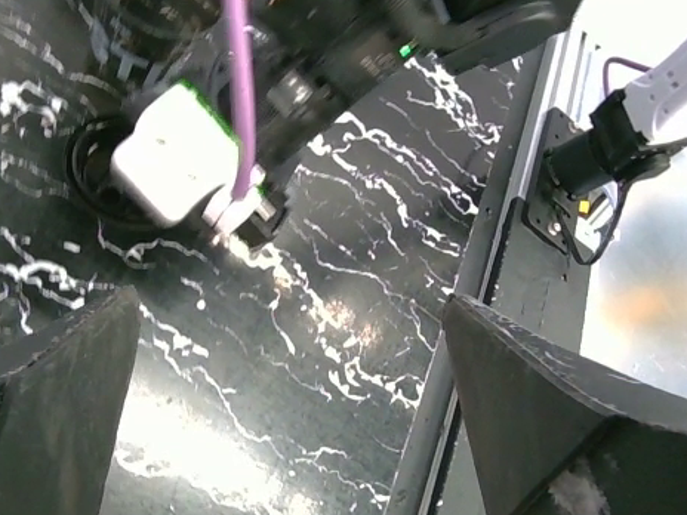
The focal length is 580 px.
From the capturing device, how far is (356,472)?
1.413 ft

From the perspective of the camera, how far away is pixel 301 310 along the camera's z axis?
450 mm

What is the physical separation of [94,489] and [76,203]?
1.007 feet

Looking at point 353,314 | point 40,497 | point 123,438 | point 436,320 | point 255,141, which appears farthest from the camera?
point 436,320

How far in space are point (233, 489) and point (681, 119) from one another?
481 mm

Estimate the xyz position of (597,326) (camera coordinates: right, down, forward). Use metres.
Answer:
(0.272, 0.074, 0.642)

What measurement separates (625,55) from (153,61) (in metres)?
0.770

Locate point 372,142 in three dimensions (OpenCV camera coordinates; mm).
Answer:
(27, -110, 551)

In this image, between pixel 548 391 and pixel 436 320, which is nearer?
pixel 548 391

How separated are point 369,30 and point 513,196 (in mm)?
410

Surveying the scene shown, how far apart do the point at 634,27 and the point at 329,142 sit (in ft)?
1.920

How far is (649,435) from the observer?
6.8 centimetres

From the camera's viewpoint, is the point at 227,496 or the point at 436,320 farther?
the point at 436,320

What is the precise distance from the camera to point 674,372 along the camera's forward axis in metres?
0.691

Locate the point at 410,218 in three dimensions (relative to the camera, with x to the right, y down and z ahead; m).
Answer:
(0.062, -0.037, 0.545)

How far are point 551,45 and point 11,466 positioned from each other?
86.2cm

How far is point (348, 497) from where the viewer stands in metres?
0.421

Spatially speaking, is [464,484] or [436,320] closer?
[464,484]

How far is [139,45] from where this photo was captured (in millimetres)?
365

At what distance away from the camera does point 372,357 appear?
471 millimetres

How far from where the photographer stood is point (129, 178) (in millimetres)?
244

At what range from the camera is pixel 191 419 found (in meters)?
0.378

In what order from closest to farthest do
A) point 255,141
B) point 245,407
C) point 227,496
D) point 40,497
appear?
point 40,497, point 255,141, point 227,496, point 245,407
